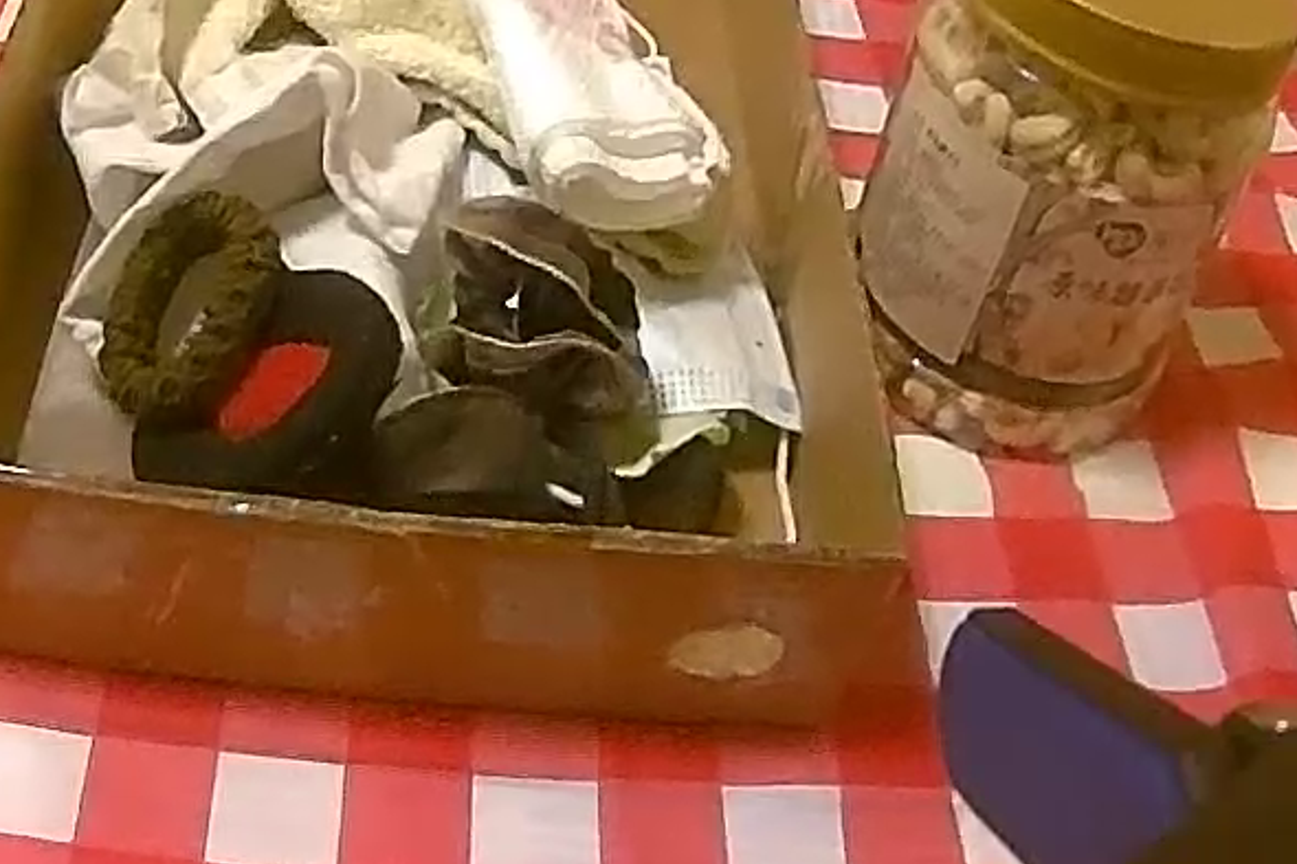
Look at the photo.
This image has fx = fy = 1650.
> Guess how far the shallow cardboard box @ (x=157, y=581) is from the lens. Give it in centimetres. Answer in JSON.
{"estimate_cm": 32.5}
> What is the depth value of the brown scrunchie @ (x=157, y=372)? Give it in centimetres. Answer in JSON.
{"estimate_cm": 37.3}
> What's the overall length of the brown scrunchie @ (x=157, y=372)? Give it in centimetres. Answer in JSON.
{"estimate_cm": 5.8}
